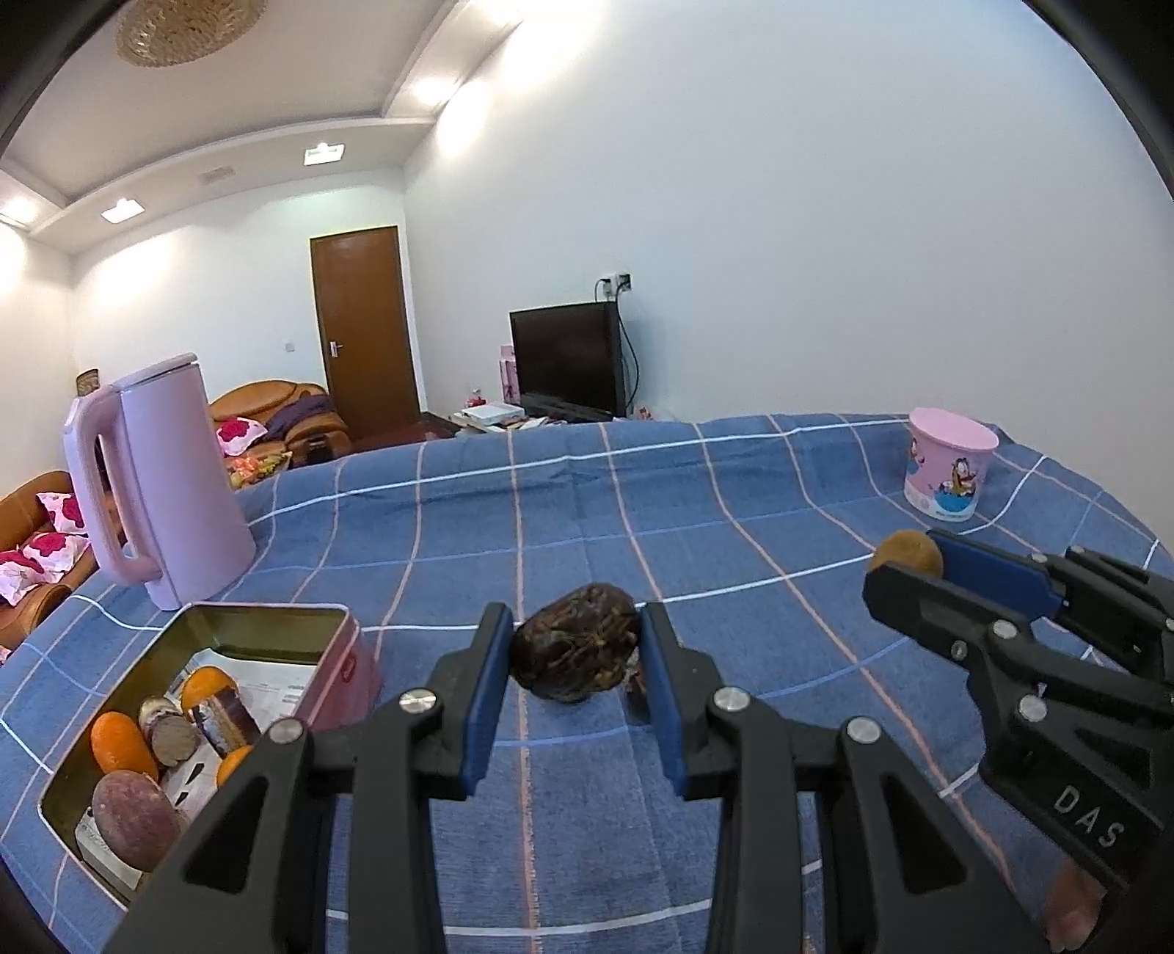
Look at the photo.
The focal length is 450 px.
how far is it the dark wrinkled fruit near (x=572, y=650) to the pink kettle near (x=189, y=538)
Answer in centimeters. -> 38.8cm.
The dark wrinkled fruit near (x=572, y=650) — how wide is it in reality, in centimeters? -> 3.5cm.
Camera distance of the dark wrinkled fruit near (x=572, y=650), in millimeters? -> 101mm.
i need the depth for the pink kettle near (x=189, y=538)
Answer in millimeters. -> 288mm.
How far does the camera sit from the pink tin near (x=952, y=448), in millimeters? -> 291mm.
